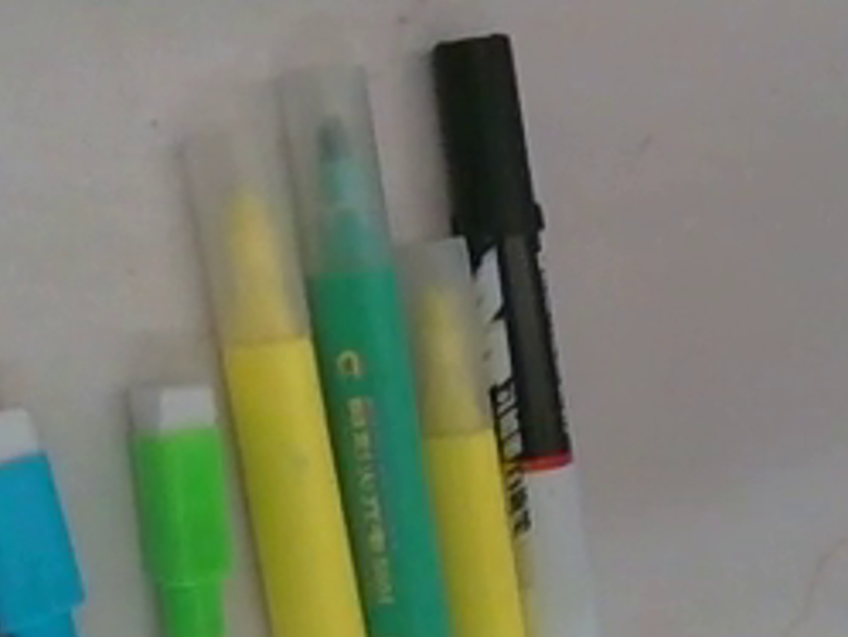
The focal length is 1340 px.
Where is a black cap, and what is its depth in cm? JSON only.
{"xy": [478, 93], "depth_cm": 24.9}
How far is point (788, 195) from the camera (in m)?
0.319
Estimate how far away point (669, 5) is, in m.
0.297
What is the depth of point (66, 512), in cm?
20.8
